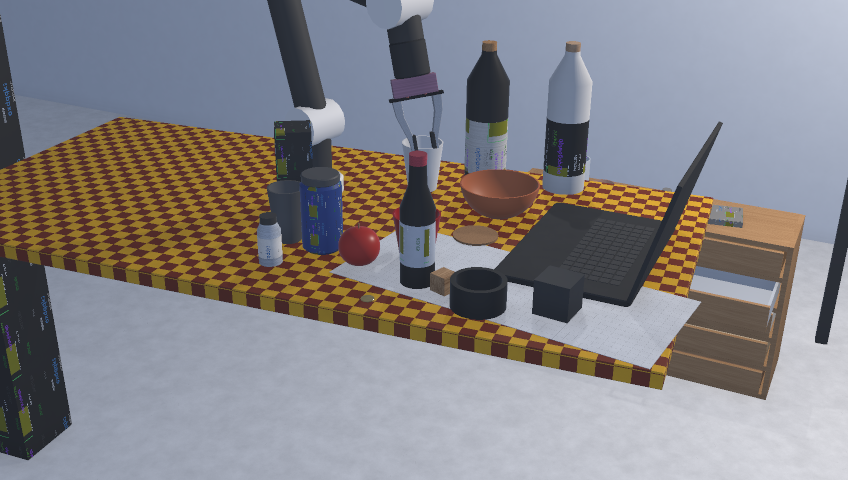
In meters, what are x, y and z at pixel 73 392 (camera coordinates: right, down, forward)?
(-1.078, 0.469, 2.950)

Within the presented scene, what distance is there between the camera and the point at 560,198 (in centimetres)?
199.7

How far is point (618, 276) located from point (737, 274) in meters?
1.45

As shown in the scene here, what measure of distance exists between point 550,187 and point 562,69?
0.822 feet

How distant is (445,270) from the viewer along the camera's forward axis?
1.61 metres

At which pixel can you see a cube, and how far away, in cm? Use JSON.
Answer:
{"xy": [441, 281], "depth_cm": 158.9}

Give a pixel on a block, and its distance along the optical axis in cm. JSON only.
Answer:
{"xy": [558, 294], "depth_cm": 150.6}

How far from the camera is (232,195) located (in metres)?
2.00

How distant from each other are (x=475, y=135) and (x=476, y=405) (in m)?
1.18

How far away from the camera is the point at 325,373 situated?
305.9 centimetres

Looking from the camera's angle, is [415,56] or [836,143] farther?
[836,143]

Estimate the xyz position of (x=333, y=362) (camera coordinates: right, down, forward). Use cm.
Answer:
(-29.4, 39.8, 312.0)

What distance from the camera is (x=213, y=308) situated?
3443mm

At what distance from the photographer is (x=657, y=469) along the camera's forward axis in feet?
8.64

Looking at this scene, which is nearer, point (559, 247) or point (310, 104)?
point (559, 247)

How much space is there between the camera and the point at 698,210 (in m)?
1.94

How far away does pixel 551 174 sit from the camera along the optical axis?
2.01 metres

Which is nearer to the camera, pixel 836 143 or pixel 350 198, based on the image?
pixel 350 198

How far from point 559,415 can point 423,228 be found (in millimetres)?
1453
